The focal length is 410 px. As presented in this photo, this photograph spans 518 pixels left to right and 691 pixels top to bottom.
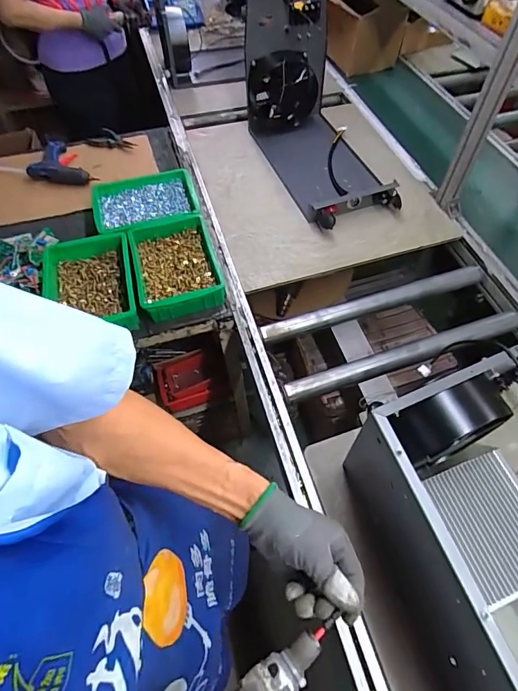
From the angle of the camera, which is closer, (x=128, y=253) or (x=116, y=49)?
(x=128, y=253)

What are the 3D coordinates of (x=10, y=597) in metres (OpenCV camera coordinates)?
(-0.132, 0.133, 0.247)

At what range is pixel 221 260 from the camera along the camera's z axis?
1029 mm

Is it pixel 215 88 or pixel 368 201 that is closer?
pixel 368 201

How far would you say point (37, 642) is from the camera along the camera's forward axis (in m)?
0.264

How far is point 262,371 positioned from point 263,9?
986 mm

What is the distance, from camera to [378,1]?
3.906ft

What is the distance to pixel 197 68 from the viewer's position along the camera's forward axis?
140.1 cm

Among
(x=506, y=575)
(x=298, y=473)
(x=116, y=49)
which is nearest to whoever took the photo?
(x=506, y=575)

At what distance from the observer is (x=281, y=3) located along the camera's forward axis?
0.984 m

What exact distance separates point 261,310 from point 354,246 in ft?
1.104

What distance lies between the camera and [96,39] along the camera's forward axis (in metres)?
1.292

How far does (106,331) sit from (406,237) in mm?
894

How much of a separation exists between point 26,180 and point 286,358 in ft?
3.306

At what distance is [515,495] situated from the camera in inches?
24.09

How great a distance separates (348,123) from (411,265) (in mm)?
497

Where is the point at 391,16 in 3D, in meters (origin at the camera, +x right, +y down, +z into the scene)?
(0.452, -1.124, 1.259)

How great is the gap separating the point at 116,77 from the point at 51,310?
1.531 metres

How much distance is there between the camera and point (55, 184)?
1.114 m

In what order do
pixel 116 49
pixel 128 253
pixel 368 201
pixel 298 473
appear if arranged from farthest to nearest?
pixel 116 49
pixel 368 201
pixel 128 253
pixel 298 473

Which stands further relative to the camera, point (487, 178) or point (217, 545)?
point (487, 178)

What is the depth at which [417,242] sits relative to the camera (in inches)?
40.06

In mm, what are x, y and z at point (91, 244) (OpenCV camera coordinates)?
(-377, -236, 938)
